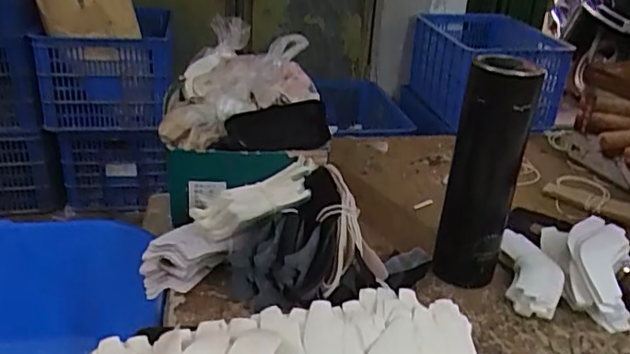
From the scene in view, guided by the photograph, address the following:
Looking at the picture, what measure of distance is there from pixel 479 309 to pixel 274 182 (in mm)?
236

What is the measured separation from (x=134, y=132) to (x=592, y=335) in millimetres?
1509

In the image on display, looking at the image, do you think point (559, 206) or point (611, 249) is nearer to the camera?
point (611, 249)

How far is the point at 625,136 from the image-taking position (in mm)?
824

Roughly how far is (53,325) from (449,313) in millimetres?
566

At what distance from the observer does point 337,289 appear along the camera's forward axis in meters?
0.530

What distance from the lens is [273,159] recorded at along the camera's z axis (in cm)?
60.8

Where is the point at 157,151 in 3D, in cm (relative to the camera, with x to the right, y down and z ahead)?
(-50.1, -8.1, 183.3)

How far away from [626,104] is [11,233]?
2.856ft

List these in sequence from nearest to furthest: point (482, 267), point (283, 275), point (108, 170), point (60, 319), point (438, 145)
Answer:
point (283, 275)
point (482, 267)
point (60, 319)
point (438, 145)
point (108, 170)

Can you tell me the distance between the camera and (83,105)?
1705mm

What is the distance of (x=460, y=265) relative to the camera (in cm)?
58.3

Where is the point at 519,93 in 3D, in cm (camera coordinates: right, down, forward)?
(18.2, -7.4, 51.3)

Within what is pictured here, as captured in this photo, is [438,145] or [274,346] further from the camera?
[438,145]

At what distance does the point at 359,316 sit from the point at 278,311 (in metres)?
0.063

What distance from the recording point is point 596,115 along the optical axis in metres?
0.860

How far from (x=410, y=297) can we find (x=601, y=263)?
0.228 m

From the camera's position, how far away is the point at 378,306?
0.460m

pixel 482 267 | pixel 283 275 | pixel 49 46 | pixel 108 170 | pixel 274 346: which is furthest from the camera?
pixel 108 170

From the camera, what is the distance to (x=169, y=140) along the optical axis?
0.599 metres

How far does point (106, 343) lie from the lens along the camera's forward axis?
0.413 metres

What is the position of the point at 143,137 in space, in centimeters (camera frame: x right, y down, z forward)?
(-53.3, -12.1, 178.2)

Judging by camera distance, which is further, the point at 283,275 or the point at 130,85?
the point at 130,85
